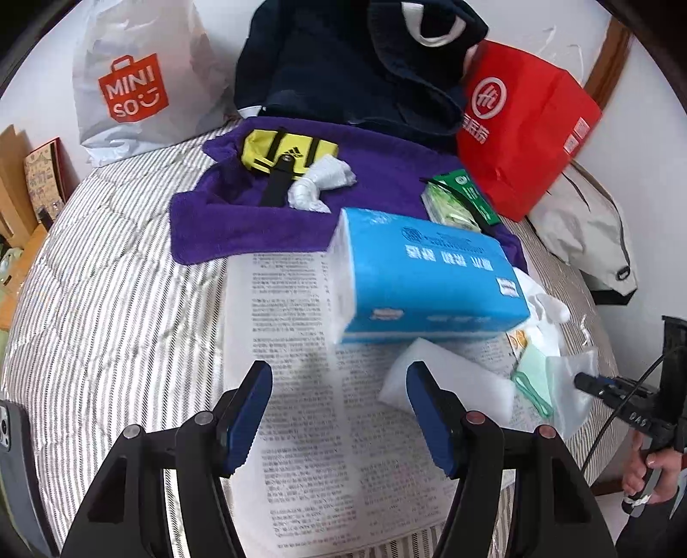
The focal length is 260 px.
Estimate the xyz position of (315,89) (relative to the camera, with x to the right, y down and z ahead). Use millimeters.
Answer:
(-36, -316, 307)

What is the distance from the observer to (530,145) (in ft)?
0.814

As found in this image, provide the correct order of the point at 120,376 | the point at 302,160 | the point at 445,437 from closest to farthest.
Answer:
the point at 445,437 → the point at 120,376 → the point at 302,160

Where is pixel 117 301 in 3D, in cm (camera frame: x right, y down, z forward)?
(-18.3, 0.3, 16.1)

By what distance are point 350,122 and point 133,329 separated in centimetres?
36.5

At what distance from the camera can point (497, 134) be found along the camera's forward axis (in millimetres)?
283

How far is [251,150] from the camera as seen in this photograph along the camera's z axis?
0.245 metres

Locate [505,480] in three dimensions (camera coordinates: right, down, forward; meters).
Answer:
(0.139, 0.153, 0.147)

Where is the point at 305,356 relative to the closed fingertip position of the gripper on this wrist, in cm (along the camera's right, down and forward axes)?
(-2.3, 0.5, 4.7)

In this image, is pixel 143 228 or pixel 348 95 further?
pixel 348 95

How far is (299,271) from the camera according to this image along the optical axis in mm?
214

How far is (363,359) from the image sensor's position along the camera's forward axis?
18.6cm

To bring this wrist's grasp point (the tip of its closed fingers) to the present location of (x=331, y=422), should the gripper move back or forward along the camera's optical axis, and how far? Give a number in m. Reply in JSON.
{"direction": "forward", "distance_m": 0.026}

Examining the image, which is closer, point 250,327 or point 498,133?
point 250,327

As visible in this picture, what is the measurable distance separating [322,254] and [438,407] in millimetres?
174

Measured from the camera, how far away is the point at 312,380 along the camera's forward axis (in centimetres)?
17.0

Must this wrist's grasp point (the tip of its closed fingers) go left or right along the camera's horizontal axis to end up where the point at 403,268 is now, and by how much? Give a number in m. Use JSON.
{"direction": "right", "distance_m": 0.040}

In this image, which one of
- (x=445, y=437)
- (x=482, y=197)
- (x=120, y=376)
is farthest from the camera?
(x=482, y=197)

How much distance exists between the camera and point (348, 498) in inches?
5.07

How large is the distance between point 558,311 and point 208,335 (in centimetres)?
30.6

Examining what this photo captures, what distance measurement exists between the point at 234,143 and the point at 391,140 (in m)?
0.220

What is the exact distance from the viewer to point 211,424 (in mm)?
69

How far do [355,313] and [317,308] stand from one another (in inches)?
2.41

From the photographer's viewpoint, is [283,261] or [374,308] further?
[283,261]

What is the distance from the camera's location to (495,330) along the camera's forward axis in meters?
0.195

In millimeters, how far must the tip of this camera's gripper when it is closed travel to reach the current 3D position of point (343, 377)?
50

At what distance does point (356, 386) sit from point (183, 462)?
134 millimetres
